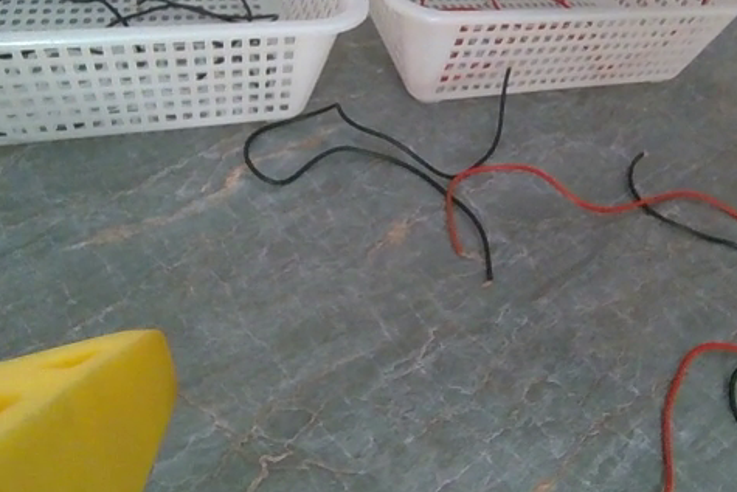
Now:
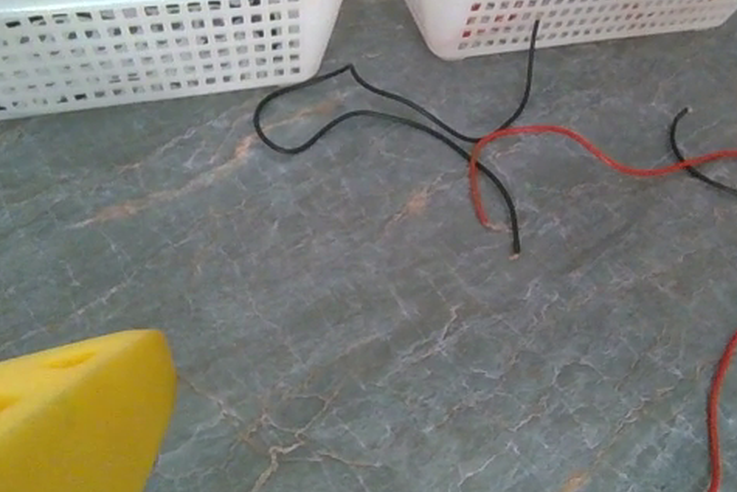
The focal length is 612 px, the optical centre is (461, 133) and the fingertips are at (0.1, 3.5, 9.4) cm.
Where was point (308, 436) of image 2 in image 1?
[296, 446]
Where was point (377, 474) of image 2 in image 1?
[361, 481]
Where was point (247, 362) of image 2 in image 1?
[238, 377]
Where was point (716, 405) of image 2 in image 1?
[669, 420]
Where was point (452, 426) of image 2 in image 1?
[430, 437]
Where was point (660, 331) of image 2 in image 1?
[619, 353]
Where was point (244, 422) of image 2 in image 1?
[236, 433]
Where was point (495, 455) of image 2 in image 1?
[470, 464]
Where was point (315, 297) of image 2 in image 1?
[302, 318]
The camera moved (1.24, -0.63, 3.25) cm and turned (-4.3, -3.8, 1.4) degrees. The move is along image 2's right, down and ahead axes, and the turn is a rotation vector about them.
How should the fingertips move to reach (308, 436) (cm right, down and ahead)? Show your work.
Same point in image 1: (296, 446)
Lens distortion: small
Without the rotation = (296, 446) rotated by (4.3, 3.8, -1.4) degrees = (350, 389)
Parallax in y = 389 - 436 = -47 px
Pixels from centre = 389 - 133 = 256 px
Depth = (focal length × move down - pixels from centre × move ahead) / parallax = (612 × (-0.63) - 256 × 3.25) / (-47) = (-385.56 - 832) / (-47) = -1217.56 / (-47) = 25.9 cm
Right of the camera = (x - centre x) × depth / focal length = (308 - 461) × 25.9 / 612 = -6.5 cm
Down from the camera = (y - centre y) × depth / focal length = (436 - 133) × 25.9 / 612 = 12.8 cm
From the fingertips = (right, down, depth) - fingertips = (-6.5, 12.8, 25.9) - (0.1, 3.5, 9.4) = (-6.6, 9.3, 16.5) cm
Between the fingers? no
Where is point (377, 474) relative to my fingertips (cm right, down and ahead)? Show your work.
Same point in image 1: (361, 481)
Lens distortion: small
Without the rotation = (361, 481) rotated by (4.3, 3.8, -1.4) degrees = (413, 422)
Parallax in y = 422 - 474 = -52 px
Pixels from centre = 422 - 133 = 289 px
Depth = (focal length × move down - pixels from centre × move ahead) / parallax = (612 × (-0.63) - 289 × 3.25) / (-52) = (-385.56 - 939.25) / (-52) = -1324.81 / (-52) = 25.5 cm
Right of the camera = (x - centre x) × depth / focal length = (377 - 461) × 25.5 / 612 = -3.5 cm
Down from the camera = (y - centre y) × depth / focal length = (474 - 133) × 25.5 / 612 = 14.2 cm
From the fingertips = (right, down, depth) - fingertips = (-3.5, 14.2, 25.5) - (0.1, 3.5, 9.4) = (-3.6, 10.7, 16.1) cm
Between the fingers? no
